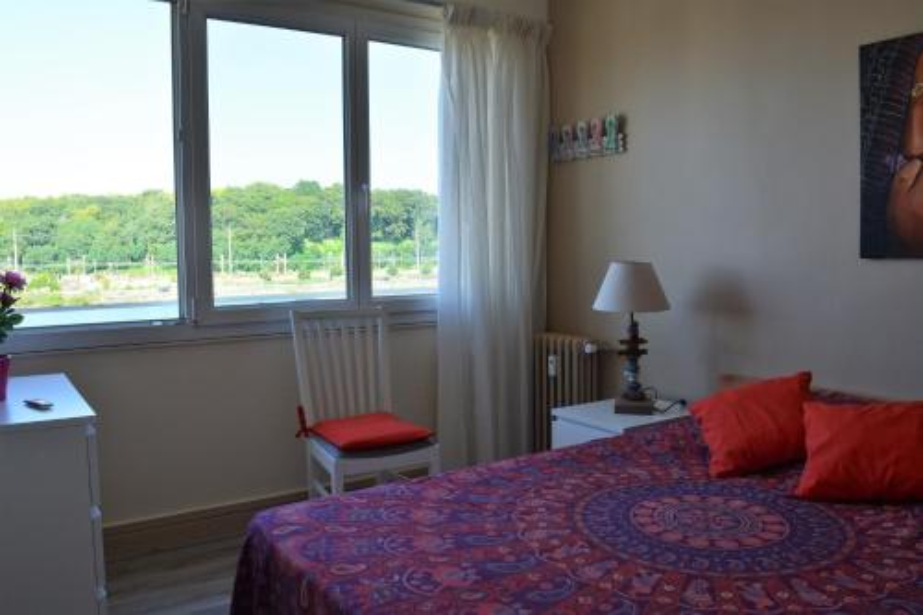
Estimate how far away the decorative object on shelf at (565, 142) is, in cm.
385.9
